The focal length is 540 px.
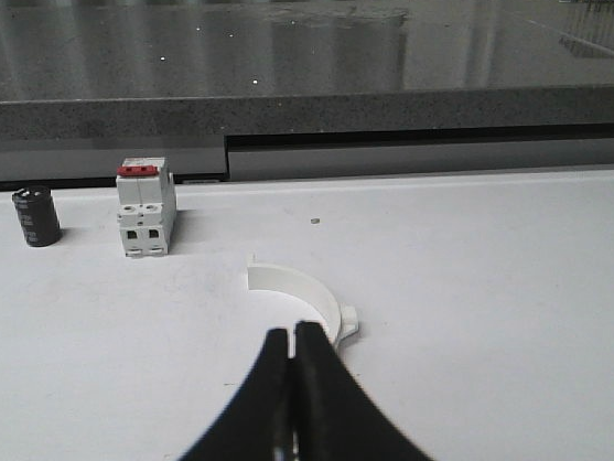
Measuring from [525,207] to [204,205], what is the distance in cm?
31.5

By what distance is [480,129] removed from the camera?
58.8 centimetres

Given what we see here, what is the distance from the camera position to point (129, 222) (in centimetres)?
44.2

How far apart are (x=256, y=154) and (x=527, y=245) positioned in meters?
0.278

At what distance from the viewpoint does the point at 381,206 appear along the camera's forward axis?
54.0cm

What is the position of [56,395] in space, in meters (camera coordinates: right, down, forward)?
(-0.153, 0.101, 0.333)

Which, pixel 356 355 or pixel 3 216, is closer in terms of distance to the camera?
pixel 356 355

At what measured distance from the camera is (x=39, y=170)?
0.561 metres

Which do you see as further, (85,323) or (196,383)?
(85,323)

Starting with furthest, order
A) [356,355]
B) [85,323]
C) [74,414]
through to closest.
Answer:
[85,323] → [356,355] → [74,414]

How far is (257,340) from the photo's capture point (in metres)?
0.375

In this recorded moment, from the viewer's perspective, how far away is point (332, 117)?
0.541 meters

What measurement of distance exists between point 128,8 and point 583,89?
779 mm

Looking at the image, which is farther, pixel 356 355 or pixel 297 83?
pixel 297 83

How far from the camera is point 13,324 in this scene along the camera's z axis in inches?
15.27

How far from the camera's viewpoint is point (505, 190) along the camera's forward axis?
22.47 inches

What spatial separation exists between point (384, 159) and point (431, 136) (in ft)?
0.188

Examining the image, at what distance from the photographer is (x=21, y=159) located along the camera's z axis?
1.814 ft

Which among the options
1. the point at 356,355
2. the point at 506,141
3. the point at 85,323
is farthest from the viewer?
the point at 506,141

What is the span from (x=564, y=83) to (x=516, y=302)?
0.866 ft

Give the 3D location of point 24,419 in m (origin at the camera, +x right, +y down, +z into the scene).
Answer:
(-0.165, 0.110, 0.317)

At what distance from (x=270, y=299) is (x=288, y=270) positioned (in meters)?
0.026

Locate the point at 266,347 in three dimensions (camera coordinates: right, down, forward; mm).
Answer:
(-8, 22, 102)
